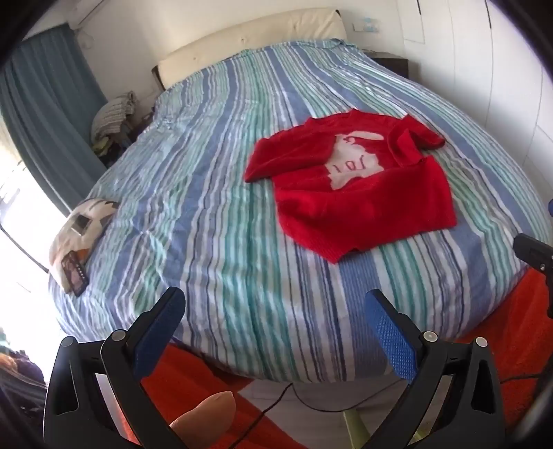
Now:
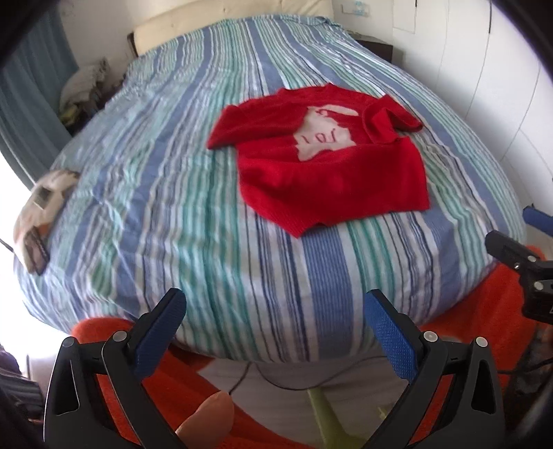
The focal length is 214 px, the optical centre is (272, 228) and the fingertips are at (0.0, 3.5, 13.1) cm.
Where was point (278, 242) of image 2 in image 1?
[317, 268]
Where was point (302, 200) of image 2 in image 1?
[337, 228]
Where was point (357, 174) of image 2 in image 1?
[387, 198]
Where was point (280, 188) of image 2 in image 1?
[316, 218]
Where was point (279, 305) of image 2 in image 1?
[318, 327]
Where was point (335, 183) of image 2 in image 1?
[367, 209]
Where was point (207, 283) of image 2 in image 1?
[250, 308]
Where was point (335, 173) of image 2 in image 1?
[366, 199]
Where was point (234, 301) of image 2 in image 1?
[276, 325]
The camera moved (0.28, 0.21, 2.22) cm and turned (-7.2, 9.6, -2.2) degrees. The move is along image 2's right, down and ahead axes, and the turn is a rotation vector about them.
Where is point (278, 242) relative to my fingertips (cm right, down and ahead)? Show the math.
Same point in image 1: (317, 268)
Lens distortion: small
With the camera's turn undone = (317, 268) rotated by (7.2, -9.6, 2.2) degrees = (279, 241)
Shift in x = 279 - 278 = 1 px, too small to triangulate
Depth by eye ≈ 29.5 cm
Right of the camera = (x - centre x) · depth / focal length = (278 - 272) · 29.5 / 214 = 0.8 cm
Down from the camera = (y - centre y) · depth / focal length = (242 - 228) · 29.5 / 214 = 1.9 cm
Offset = (right, down, depth) - fingertips = (0.8, 1.9, 29.5) - (0.0, 3.5, 13.1) = (0.8, -1.6, 16.4) cm
Would the fingertips close on that exact spot? no
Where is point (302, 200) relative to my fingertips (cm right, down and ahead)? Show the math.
Same point in image 1: (337, 228)
Lens distortion: small
With the camera's turn undone = (337, 228) rotated by (7.2, -9.6, 2.2) degrees = (300, 203)
Shift in y = 203 - 200 = 3 px, too small to triangulate
Depth by eye ≈ 30.2 cm
Right of the camera = (x - centre x) · depth / focal length = (302 - 272) · 30.2 / 214 = 4.2 cm
Down from the camera = (y - centre y) · depth / focal length = (200 - 228) · 30.2 / 214 = -4.0 cm
Offset = (right, down, depth) - fingertips = (4.2, -4.0, 30.2) - (0.0, 3.5, 13.1) = (4.2, -7.5, 17.1) cm
Would the fingertips close on that exact spot? no
